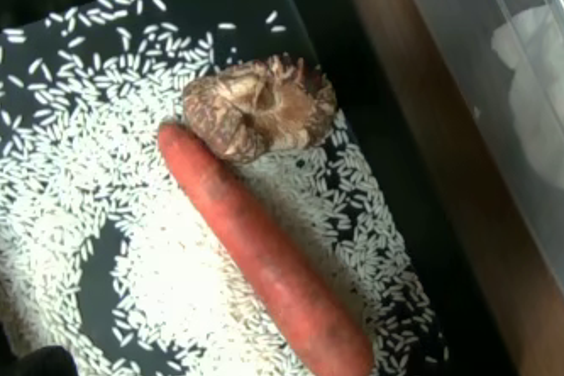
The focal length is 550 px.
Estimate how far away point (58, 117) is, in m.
0.224
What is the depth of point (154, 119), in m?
0.235
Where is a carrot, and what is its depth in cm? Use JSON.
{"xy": [326, 337], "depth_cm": 22.4}
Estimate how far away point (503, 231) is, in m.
0.286
